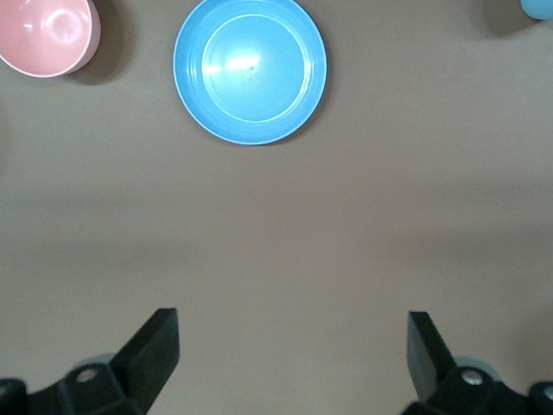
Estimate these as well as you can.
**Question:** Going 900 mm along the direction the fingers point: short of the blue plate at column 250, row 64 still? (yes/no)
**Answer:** No.

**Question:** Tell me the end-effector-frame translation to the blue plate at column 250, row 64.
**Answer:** 0.081 m to the left / 0.169 m up / 0.375 m forward.

